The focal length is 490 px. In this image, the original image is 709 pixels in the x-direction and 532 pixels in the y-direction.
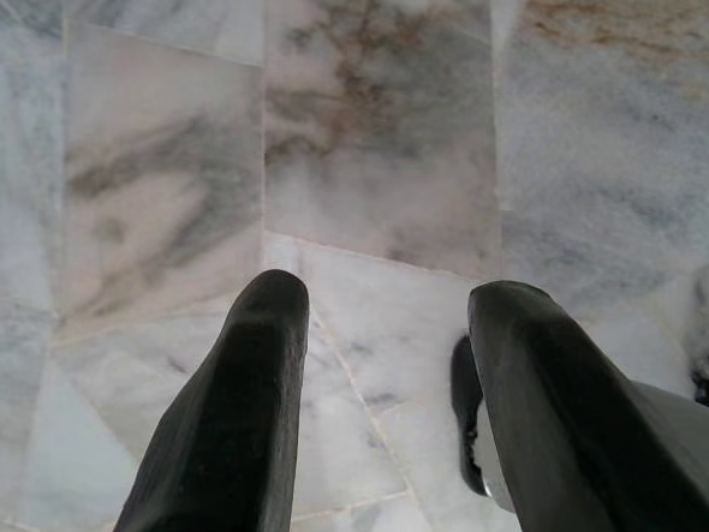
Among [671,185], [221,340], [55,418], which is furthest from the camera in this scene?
[55,418]

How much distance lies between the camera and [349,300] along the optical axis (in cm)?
65.1

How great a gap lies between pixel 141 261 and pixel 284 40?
37.1 centimetres

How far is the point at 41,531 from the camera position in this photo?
2.310 ft

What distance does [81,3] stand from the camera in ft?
2.434

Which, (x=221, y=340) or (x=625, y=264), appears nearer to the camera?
(x=221, y=340)

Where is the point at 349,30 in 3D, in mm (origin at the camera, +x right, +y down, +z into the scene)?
(-8, -323, 672)

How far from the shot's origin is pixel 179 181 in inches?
27.32

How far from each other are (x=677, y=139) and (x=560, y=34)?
0.200 meters

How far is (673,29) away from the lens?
24.46 inches

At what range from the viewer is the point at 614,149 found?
0.620 meters

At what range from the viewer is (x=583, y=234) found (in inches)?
24.35

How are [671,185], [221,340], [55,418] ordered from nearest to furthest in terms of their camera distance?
[221,340], [671,185], [55,418]

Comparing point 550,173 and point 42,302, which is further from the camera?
point 42,302

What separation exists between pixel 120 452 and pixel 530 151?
2.281ft

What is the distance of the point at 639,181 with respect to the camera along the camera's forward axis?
0.614 metres

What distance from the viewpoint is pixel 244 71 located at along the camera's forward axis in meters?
0.689

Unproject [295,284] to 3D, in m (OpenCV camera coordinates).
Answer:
(-0.012, 0.004, 0.099)

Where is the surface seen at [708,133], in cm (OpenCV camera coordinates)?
(44.1, -16.5, 60.8)

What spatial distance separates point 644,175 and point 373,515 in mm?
558

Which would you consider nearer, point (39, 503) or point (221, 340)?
point (221, 340)

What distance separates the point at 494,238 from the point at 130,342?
0.521 metres

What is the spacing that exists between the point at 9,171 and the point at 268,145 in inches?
16.30
